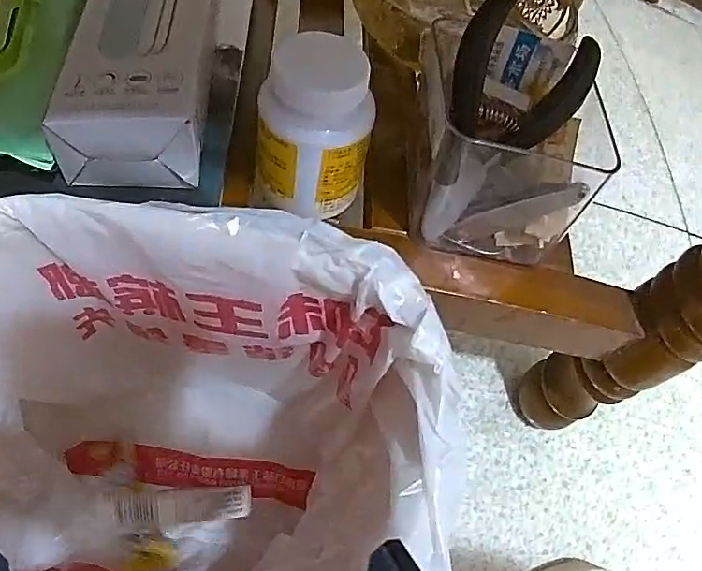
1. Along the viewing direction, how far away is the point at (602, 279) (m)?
0.535 m from the camera.
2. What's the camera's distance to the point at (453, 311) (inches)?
The point at (453, 311) sits about 12.0 in away.
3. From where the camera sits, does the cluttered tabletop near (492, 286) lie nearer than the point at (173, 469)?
Yep.
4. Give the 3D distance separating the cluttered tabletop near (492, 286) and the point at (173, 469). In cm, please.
23.4 cm
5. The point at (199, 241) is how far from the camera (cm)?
22.0 cm, roughly.
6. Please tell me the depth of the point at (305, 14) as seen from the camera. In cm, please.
The camera is 36.4 cm from the point at (305, 14).
